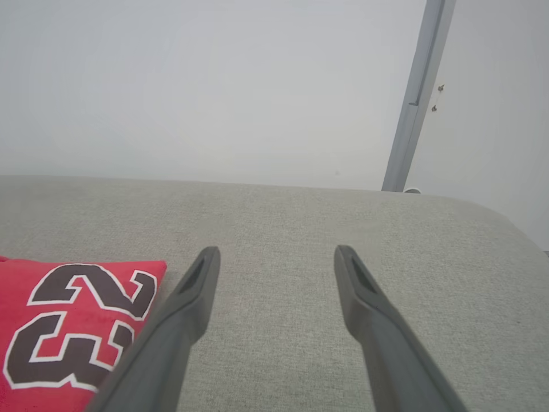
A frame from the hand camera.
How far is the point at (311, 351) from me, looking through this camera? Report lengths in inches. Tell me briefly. Maybe 8.4 in.
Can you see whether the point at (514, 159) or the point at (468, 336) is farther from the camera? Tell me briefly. The point at (514, 159), I'd say.
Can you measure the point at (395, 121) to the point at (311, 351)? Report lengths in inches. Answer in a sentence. It's about 20.2 in.
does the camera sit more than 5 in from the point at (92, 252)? yes
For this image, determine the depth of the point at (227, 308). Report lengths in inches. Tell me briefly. 9.5 in.
